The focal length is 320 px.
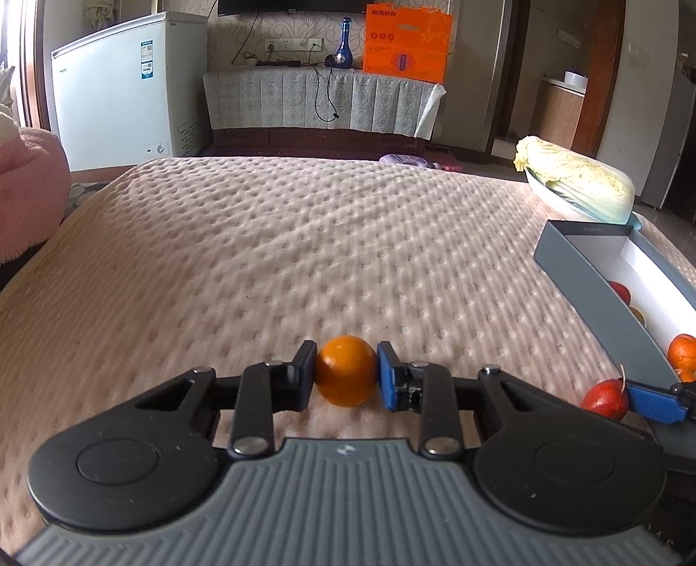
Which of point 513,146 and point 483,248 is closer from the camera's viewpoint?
point 483,248

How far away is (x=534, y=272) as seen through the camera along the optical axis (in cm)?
26.1

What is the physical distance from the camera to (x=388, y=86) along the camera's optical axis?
4.617 feet

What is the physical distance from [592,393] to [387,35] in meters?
1.64

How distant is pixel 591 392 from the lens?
0.469 feet

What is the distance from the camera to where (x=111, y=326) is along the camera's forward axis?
17.2 cm

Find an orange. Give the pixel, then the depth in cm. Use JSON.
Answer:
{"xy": [345, 370], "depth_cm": 13.1}

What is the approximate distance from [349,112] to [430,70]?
0.47 meters

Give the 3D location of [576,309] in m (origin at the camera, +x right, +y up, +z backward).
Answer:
(0.192, -0.031, -0.222)

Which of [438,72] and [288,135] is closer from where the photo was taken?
[438,72]

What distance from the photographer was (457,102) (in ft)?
5.84

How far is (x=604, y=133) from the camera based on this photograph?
1801 mm

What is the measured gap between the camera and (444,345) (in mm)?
192

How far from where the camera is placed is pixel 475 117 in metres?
1.84

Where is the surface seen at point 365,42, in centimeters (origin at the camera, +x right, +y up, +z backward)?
(9.0, 112.0, -128.9)

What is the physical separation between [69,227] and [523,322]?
0.43 meters

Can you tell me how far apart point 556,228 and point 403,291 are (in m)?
0.15

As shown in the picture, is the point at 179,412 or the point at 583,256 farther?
the point at 583,256
